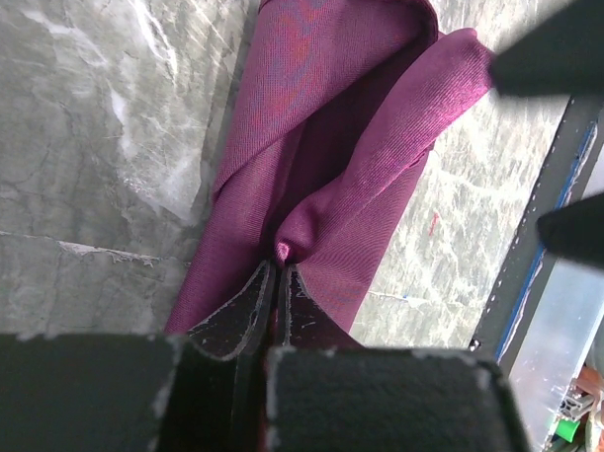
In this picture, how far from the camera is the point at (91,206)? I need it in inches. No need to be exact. 4 in.
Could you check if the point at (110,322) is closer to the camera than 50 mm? No.
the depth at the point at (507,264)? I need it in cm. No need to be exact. 33 cm.
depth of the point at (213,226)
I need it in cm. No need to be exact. 13 cm.
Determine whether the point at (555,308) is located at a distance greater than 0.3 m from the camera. Yes.
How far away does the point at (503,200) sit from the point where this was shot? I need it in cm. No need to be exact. 29 cm.
